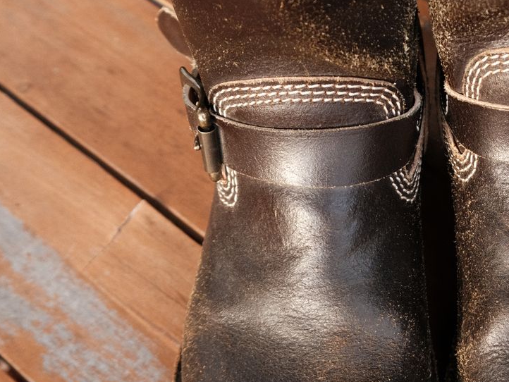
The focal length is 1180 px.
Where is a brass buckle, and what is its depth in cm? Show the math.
Location: (203, 122)
Opposite edges: (182, 65), (218, 180)
Size in pixels = sqrt((218 - 182)^2 + (180 - 65)^2) = 121 px
Actual size: about 4.7 cm
Distance from the camera = focal length * actual size / size in pixels = 1180 * 4.7 / 121 = 45.8 cm
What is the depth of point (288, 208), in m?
0.452
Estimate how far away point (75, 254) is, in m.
0.574
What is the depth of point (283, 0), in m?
0.405
